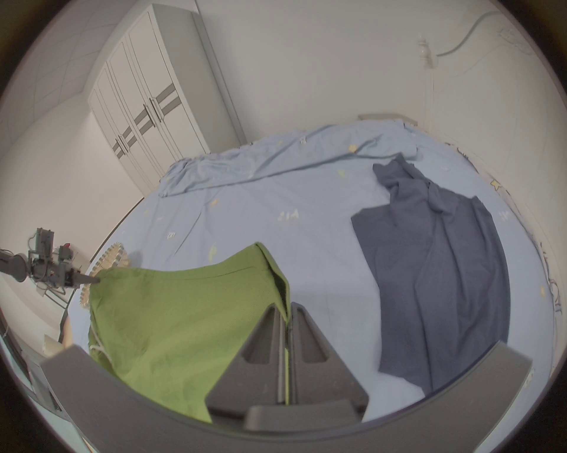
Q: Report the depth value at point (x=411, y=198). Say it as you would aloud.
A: twenty-seven centimetres
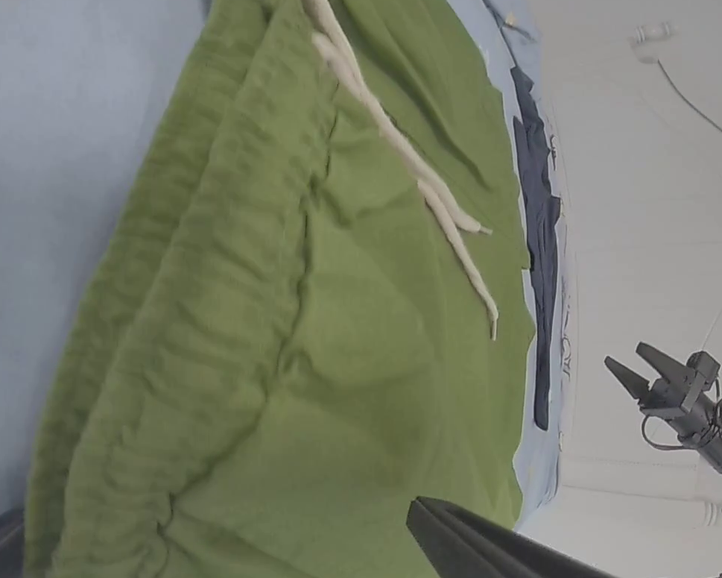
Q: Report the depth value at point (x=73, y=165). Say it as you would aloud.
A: seven centimetres
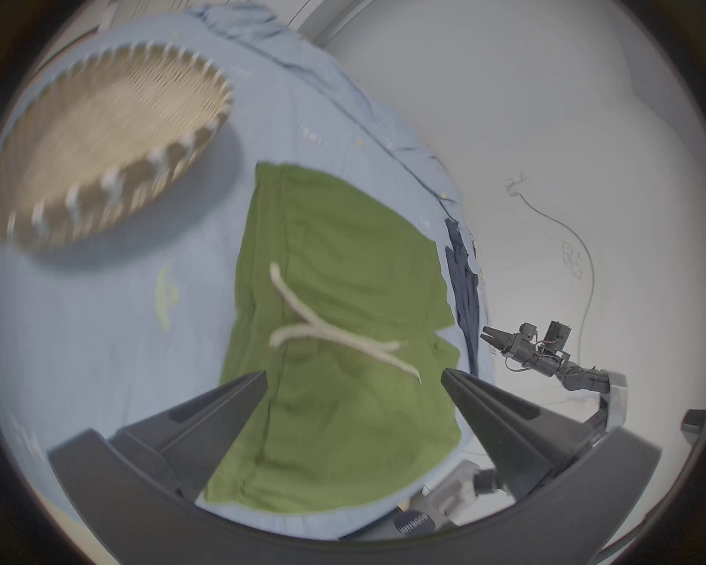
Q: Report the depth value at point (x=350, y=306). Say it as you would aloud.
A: twenty-two centimetres
